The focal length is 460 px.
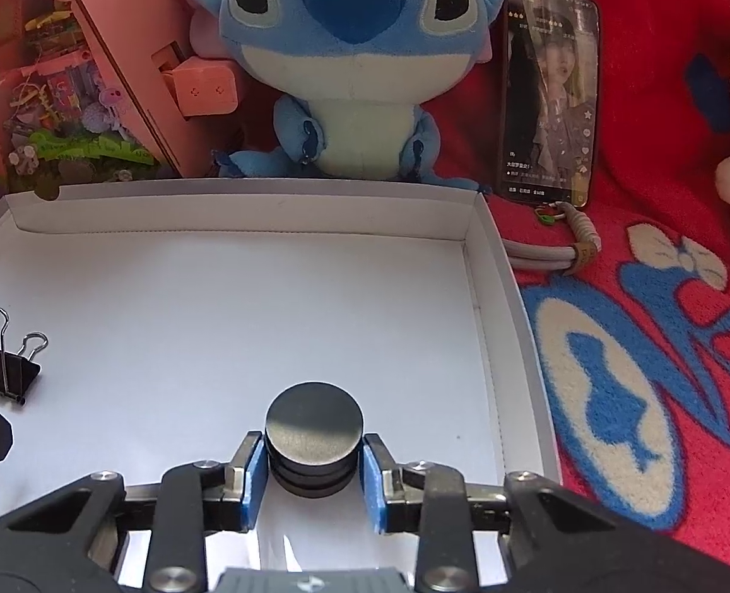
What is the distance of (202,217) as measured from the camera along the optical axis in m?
0.253

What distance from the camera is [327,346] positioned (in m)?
0.205

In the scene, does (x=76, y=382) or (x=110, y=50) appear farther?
(x=110, y=50)

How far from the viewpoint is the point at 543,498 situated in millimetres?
79

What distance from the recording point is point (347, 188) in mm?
245

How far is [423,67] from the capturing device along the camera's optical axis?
22.1cm

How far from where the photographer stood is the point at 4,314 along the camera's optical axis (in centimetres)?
20.1

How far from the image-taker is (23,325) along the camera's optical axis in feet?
0.647

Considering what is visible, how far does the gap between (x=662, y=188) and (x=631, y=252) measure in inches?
3.39

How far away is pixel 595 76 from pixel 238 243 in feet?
0.902

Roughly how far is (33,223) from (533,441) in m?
0.308

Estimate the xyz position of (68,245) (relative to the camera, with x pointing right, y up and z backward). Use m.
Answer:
(-0.179, 0.034, -0.245)

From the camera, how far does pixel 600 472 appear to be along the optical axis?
167 mm

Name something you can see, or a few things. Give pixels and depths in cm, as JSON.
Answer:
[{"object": "phone", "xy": [552, 94], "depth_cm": 29.1}]

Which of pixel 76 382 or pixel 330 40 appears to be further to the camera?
pixel 330 40

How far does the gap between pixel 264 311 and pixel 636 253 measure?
24.2 cm

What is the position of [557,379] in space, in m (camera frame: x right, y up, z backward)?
(0.088, -0.036, -0.200)

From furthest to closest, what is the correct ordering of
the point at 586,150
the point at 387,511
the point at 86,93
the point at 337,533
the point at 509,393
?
the point at 586,150
the point at 86,93
the point at 509,393
the point at 337,533
the point at 387,511
